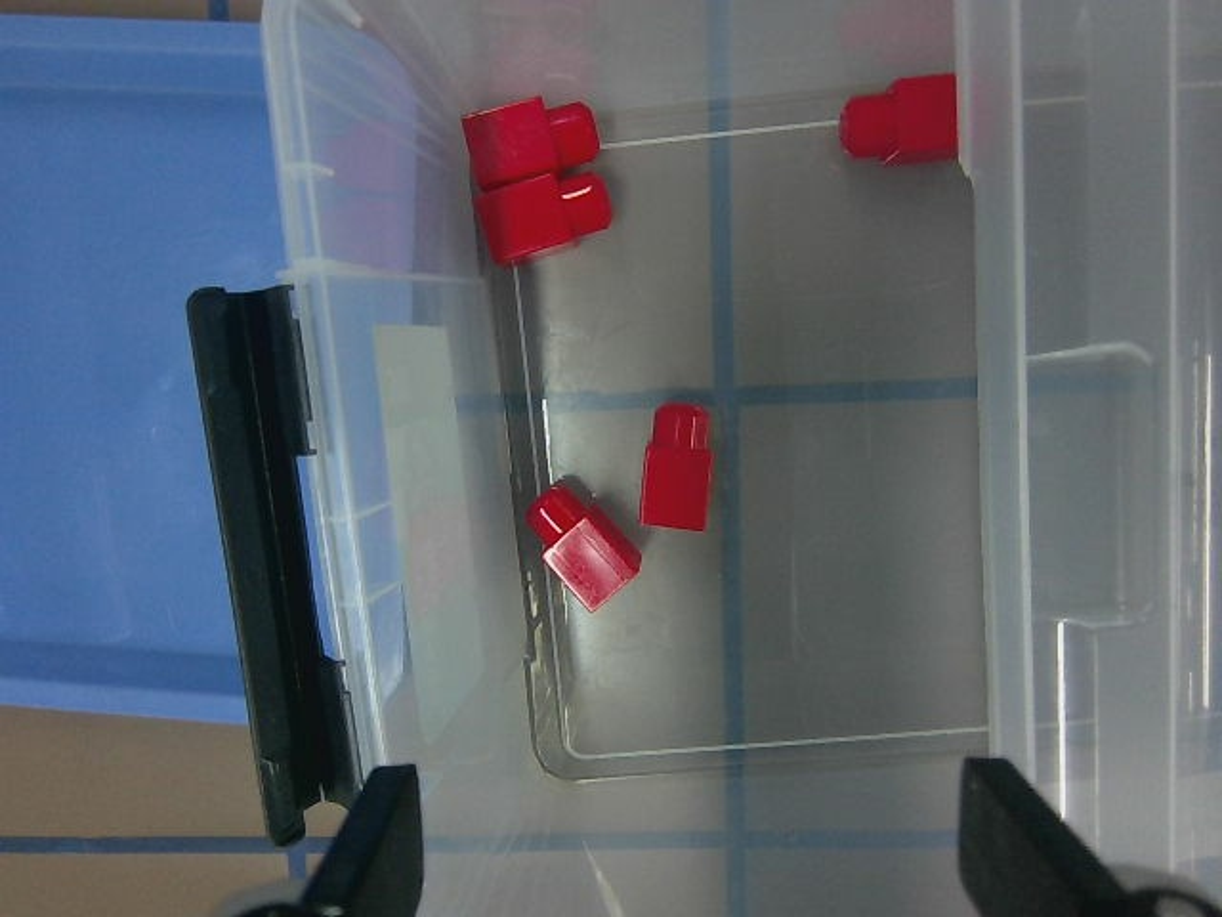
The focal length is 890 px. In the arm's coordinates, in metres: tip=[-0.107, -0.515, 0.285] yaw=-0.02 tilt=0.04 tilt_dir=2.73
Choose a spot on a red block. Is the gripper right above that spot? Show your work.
Red block: at (676, 482)
Where the gripper would land: (667, 533)
Offset right in the picture ≈ 0.005 m
Offset up in the picture ≈ 0.024 m
Picture right, in the arm's axes = (cos(yaw), sin(yaw)) = (cos(-0.02), sin(-0.02)) = (1.000, -0.020)
Picture up, in the arm's axes = (-sin(yaw), cos(yaw)) = (0.020, 1.000)
Move = offset right × picture right + offset up × picture up = 0.005 × (1.000, -0.020) + 0.024 × (0.020, 1.000) = (0.005, 0.024) m
Goal = tip + move = (-0.107, -0.515) + (0.005, 0.024) = (-0.102, -0.491) m
Distance to move = √(0.005² + 0.024²) = 0.025 m
Lined up (within 0.02 m)? 0.025 ≥ 0.02, so no
